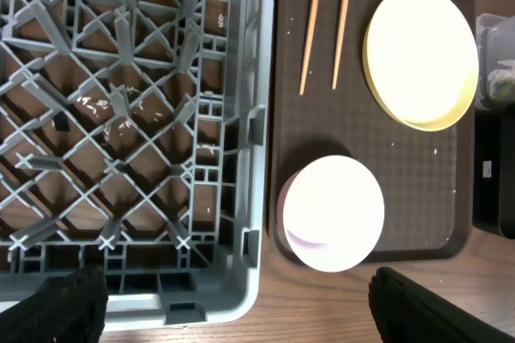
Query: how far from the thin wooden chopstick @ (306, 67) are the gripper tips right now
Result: 0.317 metres
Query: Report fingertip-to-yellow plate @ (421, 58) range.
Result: 0.440 metres
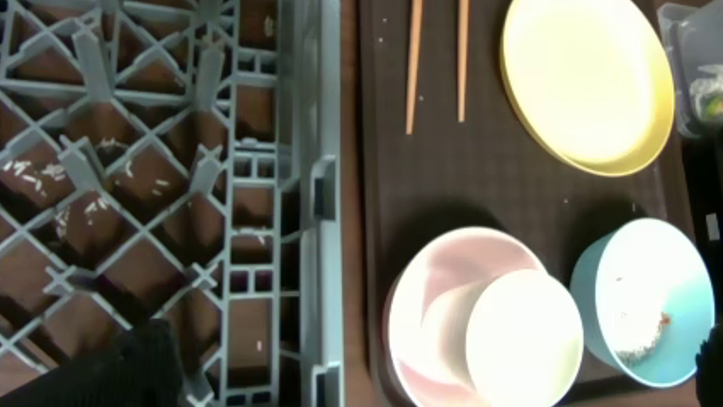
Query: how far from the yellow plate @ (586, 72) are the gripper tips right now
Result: 0.426 metres
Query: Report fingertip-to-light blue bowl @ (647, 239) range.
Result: 0.374 metres
